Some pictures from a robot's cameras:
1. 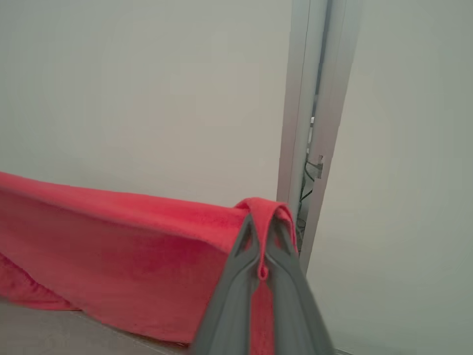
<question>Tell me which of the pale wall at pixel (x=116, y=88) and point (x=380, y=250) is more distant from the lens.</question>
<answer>pale wall at pixel (x=116, y=88)</answer>
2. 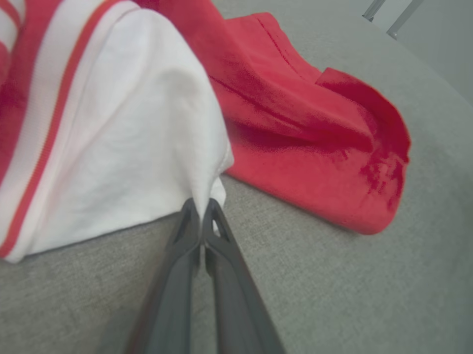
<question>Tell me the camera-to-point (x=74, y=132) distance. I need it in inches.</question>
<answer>3.3</answer>
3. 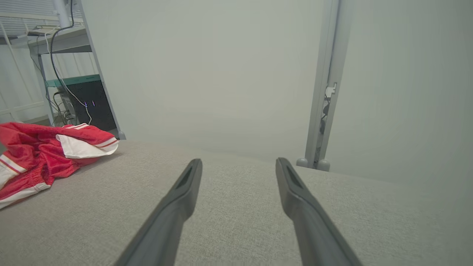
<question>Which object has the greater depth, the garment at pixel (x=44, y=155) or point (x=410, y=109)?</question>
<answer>point (x=410, y=109)</answer>
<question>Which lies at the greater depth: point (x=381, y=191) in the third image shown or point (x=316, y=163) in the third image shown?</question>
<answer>point (x=316, y=163) in the third image shown</answer>
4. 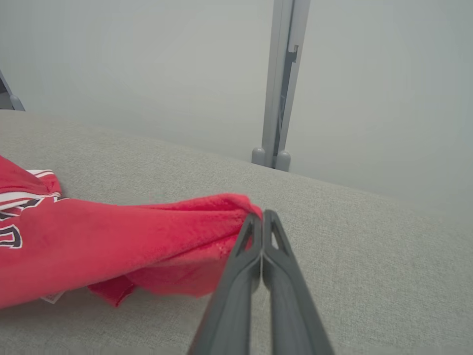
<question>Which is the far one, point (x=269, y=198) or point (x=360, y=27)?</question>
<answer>point (x=360, y=27)</answer>
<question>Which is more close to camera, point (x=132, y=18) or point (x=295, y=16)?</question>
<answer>point (x=295, y=16)</answer>
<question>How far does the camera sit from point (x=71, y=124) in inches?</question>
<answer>20.7</answer>
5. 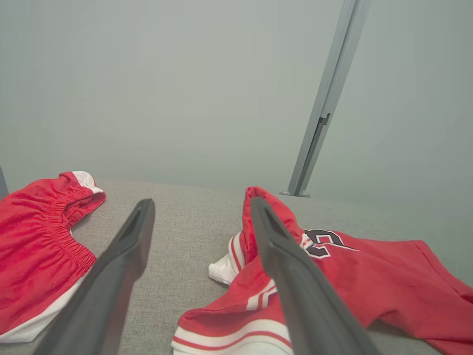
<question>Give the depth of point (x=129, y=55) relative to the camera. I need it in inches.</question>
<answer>24.0</answer>
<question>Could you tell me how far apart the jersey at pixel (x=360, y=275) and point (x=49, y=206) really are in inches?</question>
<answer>14.2</answer>
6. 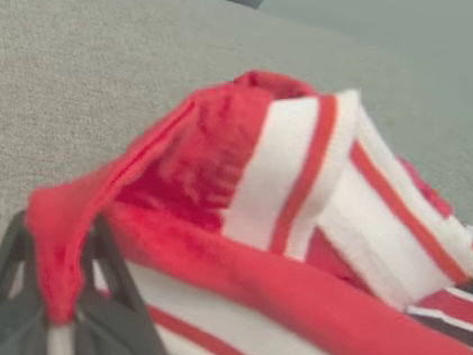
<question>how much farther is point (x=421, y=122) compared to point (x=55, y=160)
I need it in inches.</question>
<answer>7.0</answer>
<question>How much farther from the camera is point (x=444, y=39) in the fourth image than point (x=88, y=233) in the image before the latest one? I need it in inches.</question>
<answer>5.1</answer>
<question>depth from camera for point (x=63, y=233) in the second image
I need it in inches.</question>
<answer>3.1</answer>
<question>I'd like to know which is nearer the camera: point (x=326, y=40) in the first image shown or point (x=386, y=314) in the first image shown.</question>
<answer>point (x=326, y=40) in the first image shown</answer>
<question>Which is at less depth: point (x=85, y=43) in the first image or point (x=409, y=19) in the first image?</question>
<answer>point (x=409, y=19) in the first image</answer>
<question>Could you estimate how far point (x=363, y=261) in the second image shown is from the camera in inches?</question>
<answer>5.5</answer>
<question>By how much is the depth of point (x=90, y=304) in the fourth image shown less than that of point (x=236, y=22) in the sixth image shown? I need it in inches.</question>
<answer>5.3</answer>
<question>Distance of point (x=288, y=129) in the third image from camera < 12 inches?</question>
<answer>No.</answer>
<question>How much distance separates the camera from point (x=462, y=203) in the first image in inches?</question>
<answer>10.4</answer>
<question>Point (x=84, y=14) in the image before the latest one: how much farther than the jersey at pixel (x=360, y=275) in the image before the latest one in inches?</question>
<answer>12.0</answer>
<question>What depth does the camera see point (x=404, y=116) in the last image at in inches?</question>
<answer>14.5</answer>
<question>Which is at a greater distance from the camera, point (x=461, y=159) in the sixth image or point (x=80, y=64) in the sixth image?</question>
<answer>point (x=461, y=159) in the sixth image</answer>
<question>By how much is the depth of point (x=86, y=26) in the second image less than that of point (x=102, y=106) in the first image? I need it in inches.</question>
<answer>14.8</answer>
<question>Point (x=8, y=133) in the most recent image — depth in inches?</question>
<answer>7.6</answer>
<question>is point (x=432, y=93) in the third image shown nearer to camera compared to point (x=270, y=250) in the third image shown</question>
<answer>No.</answer>
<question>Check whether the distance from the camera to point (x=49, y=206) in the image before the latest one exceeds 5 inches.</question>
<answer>Yes.</answer>
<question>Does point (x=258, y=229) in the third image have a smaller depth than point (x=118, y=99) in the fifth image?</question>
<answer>Yes.</answer>
